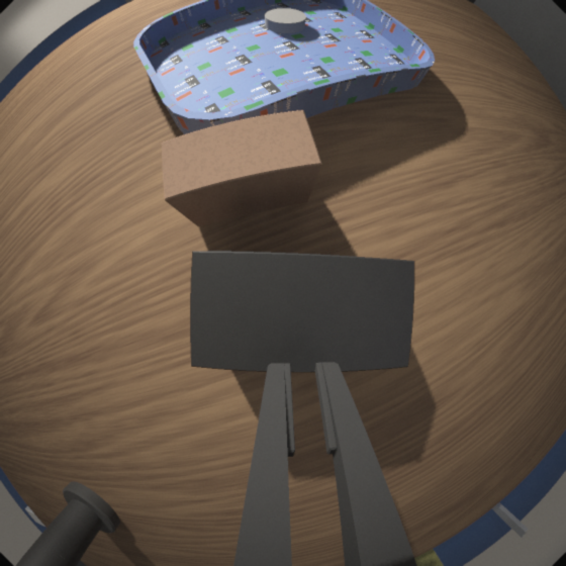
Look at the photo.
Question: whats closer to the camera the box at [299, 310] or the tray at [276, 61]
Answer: box

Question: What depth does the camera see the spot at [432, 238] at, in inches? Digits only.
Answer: 6.9

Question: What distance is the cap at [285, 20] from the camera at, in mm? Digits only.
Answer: 155

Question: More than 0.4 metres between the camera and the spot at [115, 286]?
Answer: no

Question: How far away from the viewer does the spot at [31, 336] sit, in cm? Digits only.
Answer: 16.0

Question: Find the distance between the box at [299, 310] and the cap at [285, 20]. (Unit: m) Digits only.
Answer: 0.306

